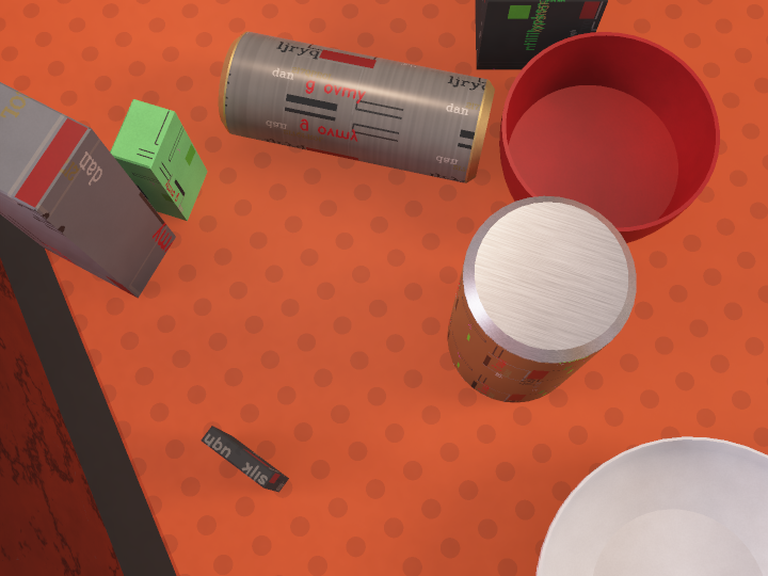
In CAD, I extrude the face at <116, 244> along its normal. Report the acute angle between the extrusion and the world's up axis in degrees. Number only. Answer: 90
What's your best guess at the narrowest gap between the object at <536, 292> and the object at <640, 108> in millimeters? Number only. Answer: 19
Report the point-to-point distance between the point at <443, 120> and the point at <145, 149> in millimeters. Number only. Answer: 140
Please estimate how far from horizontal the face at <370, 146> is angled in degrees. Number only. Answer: 67
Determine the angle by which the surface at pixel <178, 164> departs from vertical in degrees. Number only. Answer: 0
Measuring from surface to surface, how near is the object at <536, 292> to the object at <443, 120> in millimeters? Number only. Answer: 47
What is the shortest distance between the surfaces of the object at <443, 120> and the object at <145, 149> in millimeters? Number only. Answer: 19
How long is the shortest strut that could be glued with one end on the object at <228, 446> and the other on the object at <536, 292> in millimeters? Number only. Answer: 98
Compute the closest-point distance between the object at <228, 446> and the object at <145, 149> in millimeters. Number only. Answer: 117
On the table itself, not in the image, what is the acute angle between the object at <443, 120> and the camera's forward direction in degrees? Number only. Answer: 73
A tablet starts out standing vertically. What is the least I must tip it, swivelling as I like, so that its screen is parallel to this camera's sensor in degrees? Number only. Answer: 75
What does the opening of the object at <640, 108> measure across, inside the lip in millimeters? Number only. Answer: 101
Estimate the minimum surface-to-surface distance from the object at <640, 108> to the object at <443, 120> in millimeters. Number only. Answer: 6
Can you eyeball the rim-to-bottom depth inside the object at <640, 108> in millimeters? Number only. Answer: 42
